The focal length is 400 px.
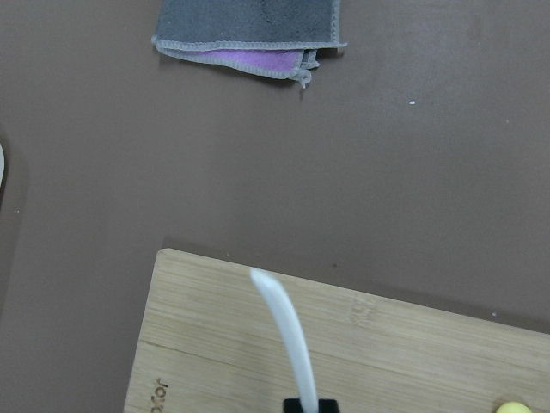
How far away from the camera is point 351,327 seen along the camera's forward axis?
25.4cm

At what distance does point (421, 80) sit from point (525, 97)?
0.223ft

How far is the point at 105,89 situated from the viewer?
0.305m

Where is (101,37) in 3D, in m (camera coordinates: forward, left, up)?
(0.308, 0.135, 0.131)

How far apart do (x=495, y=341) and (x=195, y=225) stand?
0.210 m

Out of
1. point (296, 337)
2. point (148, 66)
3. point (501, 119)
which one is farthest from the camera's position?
point (148, 66)

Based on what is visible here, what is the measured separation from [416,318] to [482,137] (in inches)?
5.05

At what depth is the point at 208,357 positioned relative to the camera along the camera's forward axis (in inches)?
10.45

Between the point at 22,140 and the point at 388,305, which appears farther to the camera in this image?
the point at 22,140

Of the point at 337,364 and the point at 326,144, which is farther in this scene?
the point at 326,144

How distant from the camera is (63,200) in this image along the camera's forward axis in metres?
0.305

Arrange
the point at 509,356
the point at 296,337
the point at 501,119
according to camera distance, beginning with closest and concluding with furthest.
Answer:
the point at 296,337, the point at 509,356, the point at 501,119

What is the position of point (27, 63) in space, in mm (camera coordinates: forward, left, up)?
(316, 199, 114)

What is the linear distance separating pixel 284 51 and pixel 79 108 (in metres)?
0.165

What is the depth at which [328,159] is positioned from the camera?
279 millimetres

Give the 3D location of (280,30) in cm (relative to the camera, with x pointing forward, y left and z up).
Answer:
(27.7, -0.4, 12.2)

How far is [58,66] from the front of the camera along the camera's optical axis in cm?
31.2

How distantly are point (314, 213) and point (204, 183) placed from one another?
8.3cm

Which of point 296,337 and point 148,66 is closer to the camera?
point 296,337

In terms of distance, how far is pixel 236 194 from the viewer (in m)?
0.287

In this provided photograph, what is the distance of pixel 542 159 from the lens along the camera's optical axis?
25.9 centimetres

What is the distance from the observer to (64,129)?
0.308m

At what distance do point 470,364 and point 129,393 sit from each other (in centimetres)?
22.5
